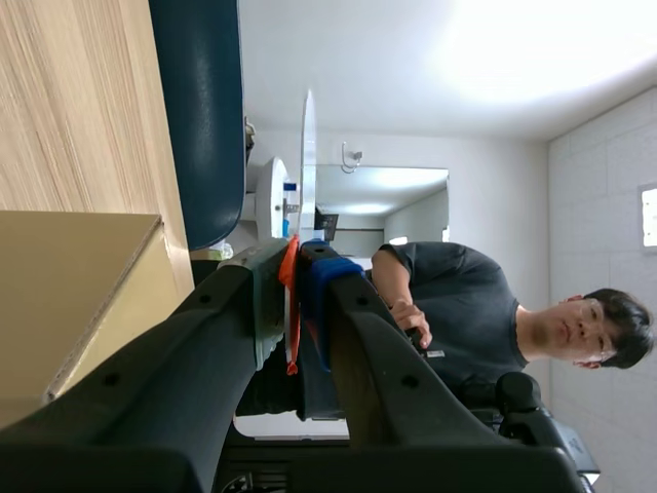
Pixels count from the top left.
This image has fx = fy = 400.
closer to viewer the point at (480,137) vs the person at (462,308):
the person at (462,308)
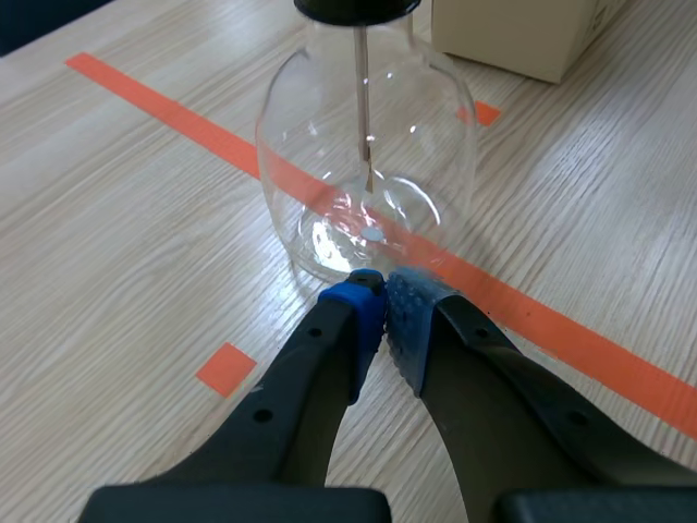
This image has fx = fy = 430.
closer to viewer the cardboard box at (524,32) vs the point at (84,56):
the cardboard box at (524,32)
